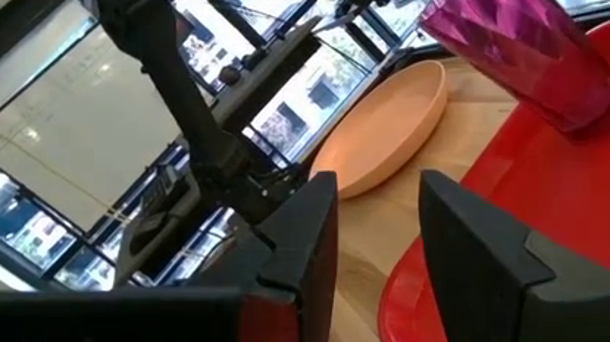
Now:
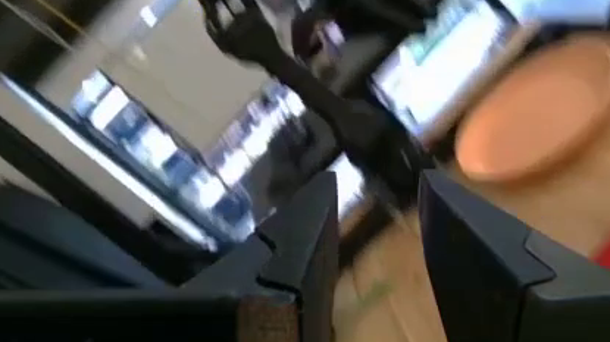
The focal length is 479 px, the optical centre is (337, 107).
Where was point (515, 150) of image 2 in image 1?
[362, 168]
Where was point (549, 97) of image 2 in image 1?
[395, 116]
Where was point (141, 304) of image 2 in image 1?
on the gripper
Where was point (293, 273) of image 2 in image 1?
on the gripper
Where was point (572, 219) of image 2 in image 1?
[401, 220]
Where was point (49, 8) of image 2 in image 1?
out of view
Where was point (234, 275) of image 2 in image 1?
on the gripper
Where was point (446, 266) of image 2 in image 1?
on the gripper
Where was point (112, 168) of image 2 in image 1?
out of view
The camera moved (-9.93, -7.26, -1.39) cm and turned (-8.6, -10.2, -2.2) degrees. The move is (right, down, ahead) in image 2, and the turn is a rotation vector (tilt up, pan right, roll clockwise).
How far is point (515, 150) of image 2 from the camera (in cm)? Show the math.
Match in image 1: (362, 168)
Lens distortion: small
Corrected for the turn = (362, 168) rotated by (8.6, 10.2, 2.2) degrees = (448, 99)
Shift in x = 448 − 515 = -67 px
Pixels from centre = 448 − 337 = 111 px
Depth = (focal length × move right − pixels from centre × move ahead) / shift = (479 × (-9.93) − 111 × (-1.39)) / (-67) = (-4756.47 − (-154.29)) / (-67) = -4602.18 / (-67) = 68.7 cm
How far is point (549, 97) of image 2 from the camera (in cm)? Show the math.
Match in image 1: (395, 116)
Lens distortion: small
Corrected for the turn = (395, 116) rotated by (8.6, 10.2, 2.2) degrees = (486, 47)
Shift in x = 486 − 549 = -63 px
Pixels from centre = 486 − 337 = 149 px
Depth = (focal length × move right − pixels from centre × move ahead) / shift = (479 × (-9.93) − 149 × (-1.39)) / (-63) = (-4756.47 − (-207.11)) / (-63) = -4549.36 / (-63) = 72.2 cm
